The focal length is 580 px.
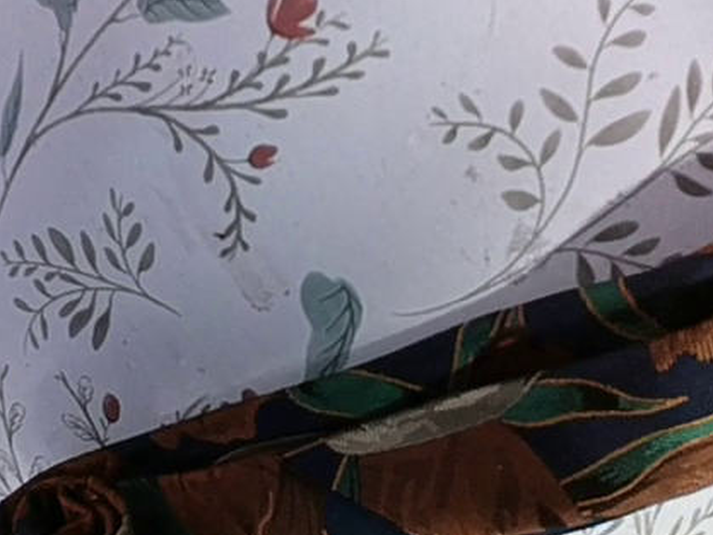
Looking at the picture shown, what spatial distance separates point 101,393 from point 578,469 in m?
0.113

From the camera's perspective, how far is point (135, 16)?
118 millimetres

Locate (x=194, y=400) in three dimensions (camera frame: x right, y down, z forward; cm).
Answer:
(-3.8, 3.1, 13.0)

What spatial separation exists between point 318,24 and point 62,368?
0.107 m

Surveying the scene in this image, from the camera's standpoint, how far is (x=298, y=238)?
11.8 centimetres

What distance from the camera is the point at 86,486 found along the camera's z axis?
0.124m

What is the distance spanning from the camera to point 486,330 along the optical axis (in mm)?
108

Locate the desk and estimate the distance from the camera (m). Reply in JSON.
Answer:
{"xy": [484, 96], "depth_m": 0.106}

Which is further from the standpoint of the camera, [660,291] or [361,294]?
[361,294]

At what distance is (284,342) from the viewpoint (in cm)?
12.3

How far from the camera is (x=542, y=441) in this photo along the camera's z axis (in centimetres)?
9.6

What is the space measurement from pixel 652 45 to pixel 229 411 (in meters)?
0.118

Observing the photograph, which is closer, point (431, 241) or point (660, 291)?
point (660, 291)

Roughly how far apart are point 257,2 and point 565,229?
7.7 cm

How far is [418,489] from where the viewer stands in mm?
106

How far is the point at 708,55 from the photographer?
0.310 ft

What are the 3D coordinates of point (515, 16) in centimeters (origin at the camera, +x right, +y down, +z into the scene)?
(3.1, -4.8, 10.2)

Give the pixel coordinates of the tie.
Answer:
(484, 464)

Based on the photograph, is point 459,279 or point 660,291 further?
point 459,279
